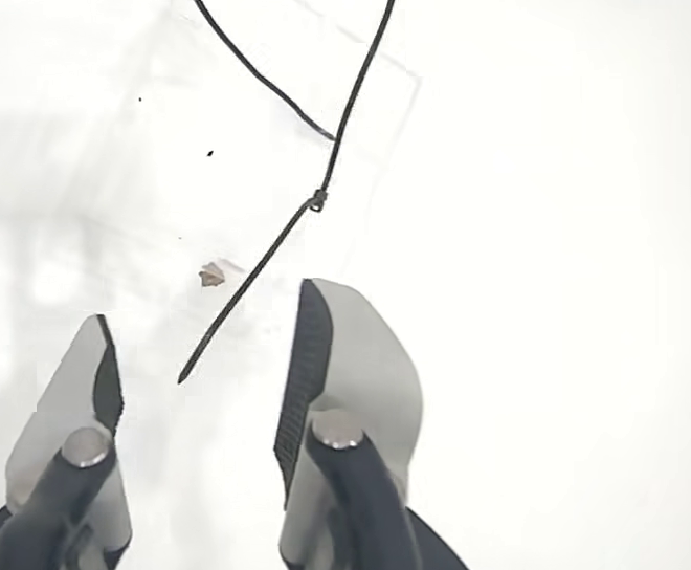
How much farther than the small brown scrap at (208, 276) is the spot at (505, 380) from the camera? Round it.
3 inches

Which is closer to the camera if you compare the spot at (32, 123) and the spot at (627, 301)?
The spot at (32, 123)

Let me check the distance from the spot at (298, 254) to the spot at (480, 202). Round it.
4 inches

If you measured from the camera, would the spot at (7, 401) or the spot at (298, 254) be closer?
The spot at (7, 401)

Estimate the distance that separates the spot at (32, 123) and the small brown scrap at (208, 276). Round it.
4 inches

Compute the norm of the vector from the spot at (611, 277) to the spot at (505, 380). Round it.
4 inches

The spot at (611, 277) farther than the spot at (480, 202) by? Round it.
2 inches

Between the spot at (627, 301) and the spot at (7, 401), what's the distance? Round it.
13 inches

